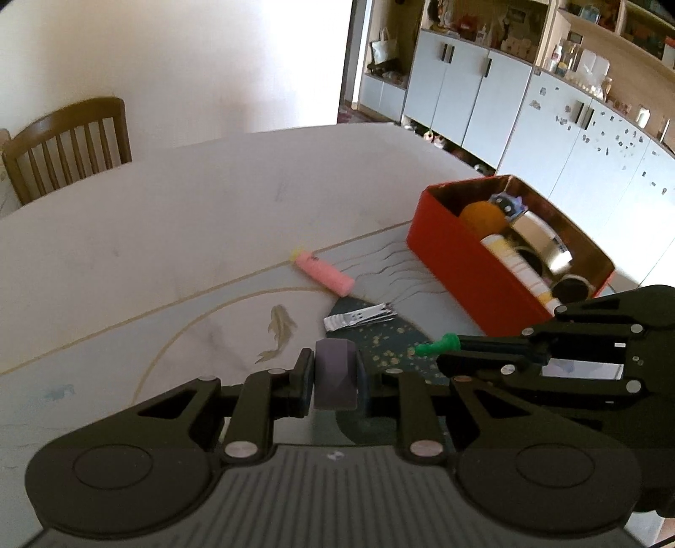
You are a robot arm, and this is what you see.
3D dist the surface at column 546, row 109 to the surface at column 381, row 437: 204.1 cm.
depth of the surface at column 267, row 200: 33.7 cm.
depth margin the surface at column 465, row 133 over the surface at column 569, row 444: 190.3 cm.
farthest of the surface at column 279, row 356 and the surface at column 303, row 97: The surface at column 303, row 97.
estimated depth of the surface at column 546, row 109: 134.5 cm.
the surface at column 381, row 437 depth (from camera): 18.2 cm.
